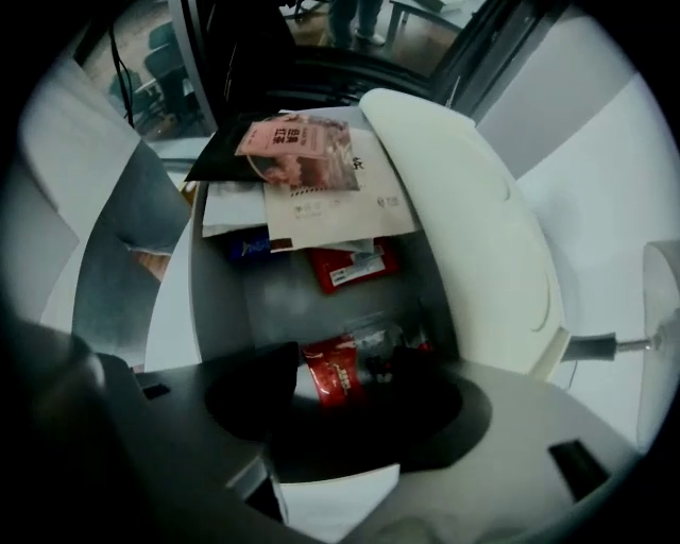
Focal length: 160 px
- What is the depth value of point (339, 194)? Roughly is fine. Write numbers in words.
- eight centimetres
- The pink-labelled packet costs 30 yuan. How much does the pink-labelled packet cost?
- The pink-labelled packet costs 30 yuan.
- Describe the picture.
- A wide-angle view from a gripper looks down into a grey bin holding several packets and wrappers, with a white lid-like panel beside it and a room in the background.
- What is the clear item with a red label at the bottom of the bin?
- A clear plastic wrapper or bottle
- Give me the range from the camera to point (284, 209). Roughly is fine. Write numbers in words.
- eight centimetres
- Answer this for the image: point (291, 319) closer to the camera than point (398, 169)? Write 1 for yes and 0 for no.
- 0
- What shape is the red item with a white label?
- Roughly rectangular
- distance from camera to the spot at (303, 150)? Roughly is fine. Write numbers in words.
- eight centimetres
